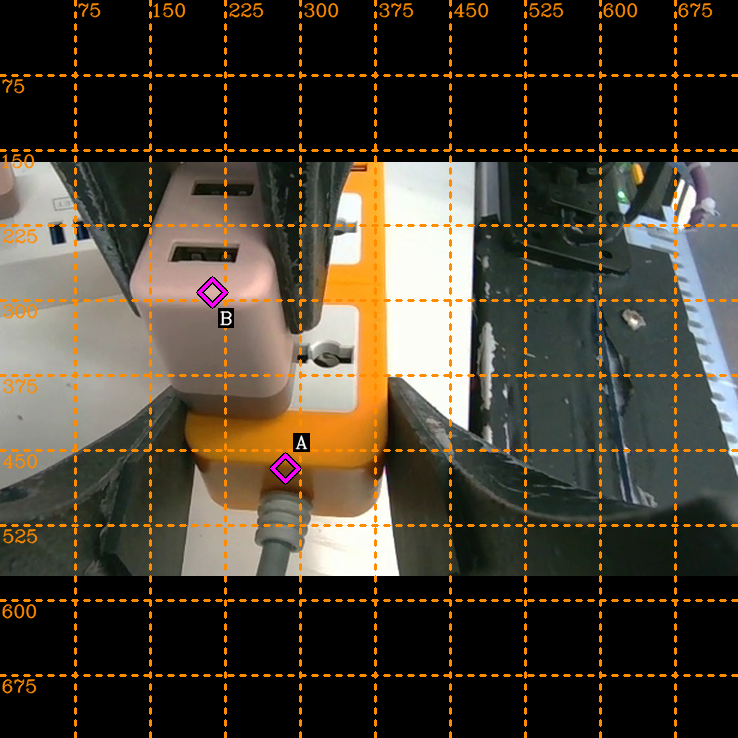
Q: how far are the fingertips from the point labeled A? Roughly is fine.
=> about 3 cm
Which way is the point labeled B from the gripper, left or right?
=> left
